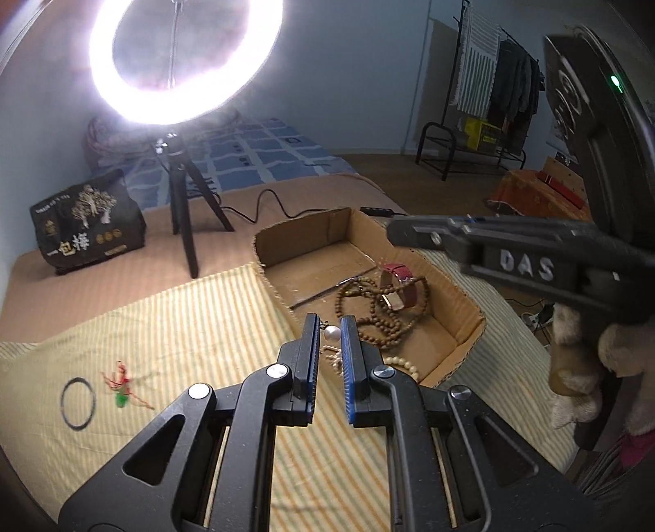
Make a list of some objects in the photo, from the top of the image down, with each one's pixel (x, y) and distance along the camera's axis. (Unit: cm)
1. cardboard box: [484, 137]; 162.8 cm
2. black tripod: [181, 164]; 28.3 cm
3. cardboard box: [303, 261]; 36.1 cm
4. red strap watch: [393, 274]; 28.3 cm
5. brown bead necklace: [393, 330]; 27.1 cm

